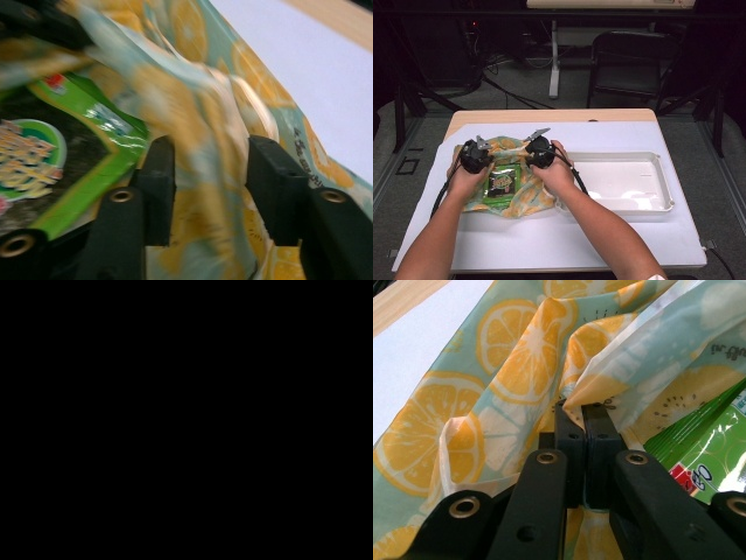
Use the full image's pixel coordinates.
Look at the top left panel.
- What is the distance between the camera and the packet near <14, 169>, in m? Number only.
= 0.141
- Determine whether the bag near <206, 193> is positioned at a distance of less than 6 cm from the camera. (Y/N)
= N
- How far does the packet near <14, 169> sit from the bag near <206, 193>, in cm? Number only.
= 11.3
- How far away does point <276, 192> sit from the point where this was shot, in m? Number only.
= 0.072
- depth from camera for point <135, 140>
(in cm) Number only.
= 15.0
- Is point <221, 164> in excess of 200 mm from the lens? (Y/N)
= N
